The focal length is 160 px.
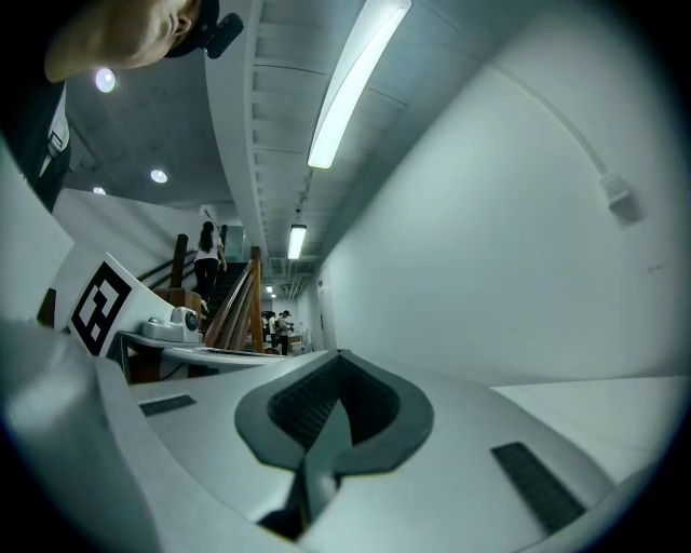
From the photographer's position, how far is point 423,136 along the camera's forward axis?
67.7 centimetres

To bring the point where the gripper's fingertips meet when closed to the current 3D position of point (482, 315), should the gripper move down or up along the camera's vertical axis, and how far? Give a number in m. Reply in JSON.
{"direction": "down", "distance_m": 0.111}

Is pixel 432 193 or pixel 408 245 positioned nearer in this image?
pixel 432 193

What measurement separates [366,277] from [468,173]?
105.2 centimetres

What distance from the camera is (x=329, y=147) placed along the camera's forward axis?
965mm

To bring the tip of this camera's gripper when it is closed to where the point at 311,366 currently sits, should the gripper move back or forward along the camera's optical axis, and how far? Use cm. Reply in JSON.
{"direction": "back", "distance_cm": 2.2}

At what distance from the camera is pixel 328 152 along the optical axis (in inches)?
39.61

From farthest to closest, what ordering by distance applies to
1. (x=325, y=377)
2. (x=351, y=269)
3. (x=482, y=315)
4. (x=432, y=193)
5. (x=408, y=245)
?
(x=351, y=269), (x=408, y=245), (x=432, y=193), (x=482, y=315), (x=325, y=377)

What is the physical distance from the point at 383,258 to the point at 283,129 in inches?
55.93

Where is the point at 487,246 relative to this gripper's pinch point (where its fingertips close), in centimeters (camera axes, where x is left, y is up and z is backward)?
(-56.3, 16.7, -40.4)

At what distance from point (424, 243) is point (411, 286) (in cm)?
26.7

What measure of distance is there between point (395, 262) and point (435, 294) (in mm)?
356

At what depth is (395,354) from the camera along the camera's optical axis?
1098 mm

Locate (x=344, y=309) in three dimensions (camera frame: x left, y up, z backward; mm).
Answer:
(-7, -393, -1899)

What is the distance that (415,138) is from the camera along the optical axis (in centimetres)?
73.8

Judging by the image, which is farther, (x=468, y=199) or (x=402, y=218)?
(x=402, y=218)

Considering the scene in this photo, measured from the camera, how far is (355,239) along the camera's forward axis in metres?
1.576

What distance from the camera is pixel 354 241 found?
1.593 metres

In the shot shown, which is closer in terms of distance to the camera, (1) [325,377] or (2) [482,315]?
(1) [325,377]

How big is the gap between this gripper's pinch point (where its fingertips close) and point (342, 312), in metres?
1.895

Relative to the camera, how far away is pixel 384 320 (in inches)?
47.50

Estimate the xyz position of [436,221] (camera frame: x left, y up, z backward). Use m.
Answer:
(-0.457, 0.268, -0.724)

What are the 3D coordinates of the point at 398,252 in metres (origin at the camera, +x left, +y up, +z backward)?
(-0.352, 0.155, -1.016)

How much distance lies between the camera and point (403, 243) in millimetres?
972

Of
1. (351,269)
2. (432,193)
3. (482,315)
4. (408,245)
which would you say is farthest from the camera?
(351,269)

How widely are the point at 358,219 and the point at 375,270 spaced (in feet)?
1.753

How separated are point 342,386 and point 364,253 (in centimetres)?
137.5
